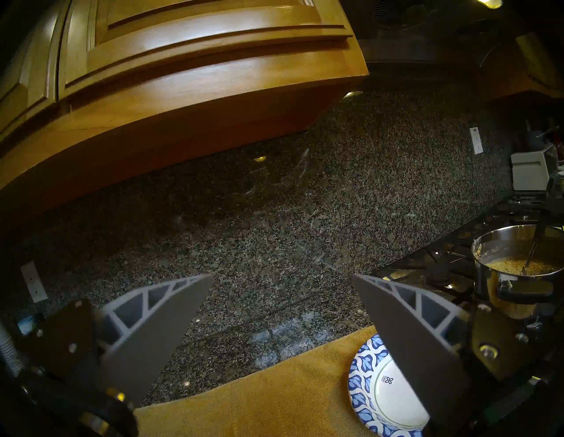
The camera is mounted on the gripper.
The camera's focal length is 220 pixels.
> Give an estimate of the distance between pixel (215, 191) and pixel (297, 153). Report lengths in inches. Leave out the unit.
9.4
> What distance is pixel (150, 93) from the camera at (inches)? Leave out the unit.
9.2
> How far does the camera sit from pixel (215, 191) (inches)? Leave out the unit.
20.8
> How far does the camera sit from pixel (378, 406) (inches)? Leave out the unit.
9.7
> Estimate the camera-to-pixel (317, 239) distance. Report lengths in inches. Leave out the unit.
23.7
